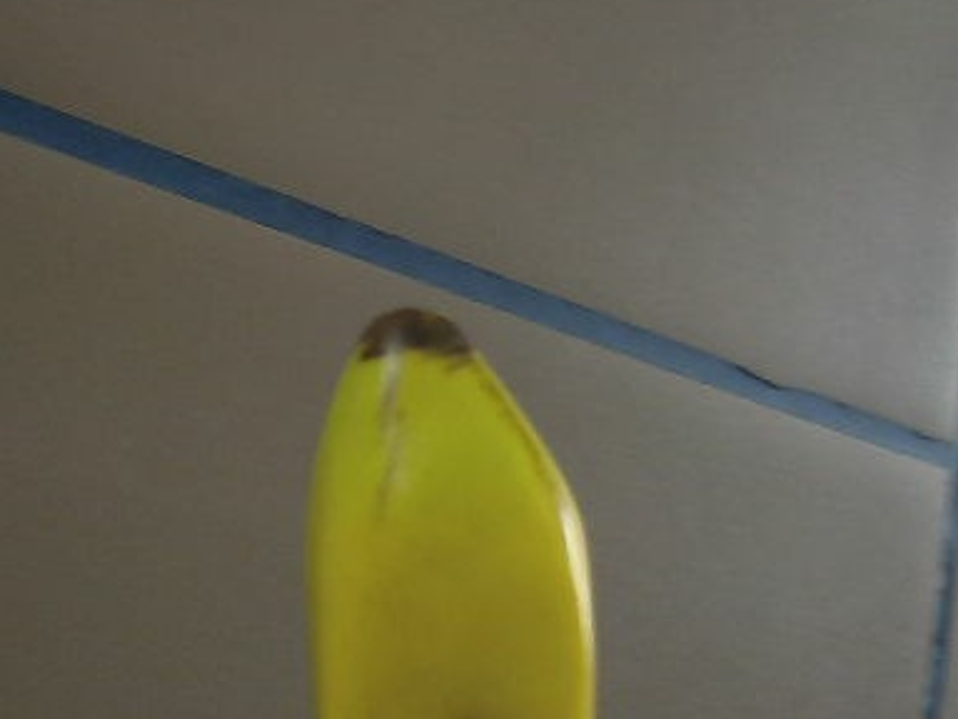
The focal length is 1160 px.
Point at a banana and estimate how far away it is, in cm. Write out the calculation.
Position in the image: (447, 565)
Opposite edges: (311, 582), (587, 572)
Span in pixels = √((587 - 311)² + (582 - 572)²) = 276 px
True span ≈ 3.0 cm
Depth = focal length × true span / span in pixels = 1160 × 3.0 / 276 = 12.6 cm
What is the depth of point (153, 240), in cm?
31.3
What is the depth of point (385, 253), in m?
0.350
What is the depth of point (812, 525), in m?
0.448
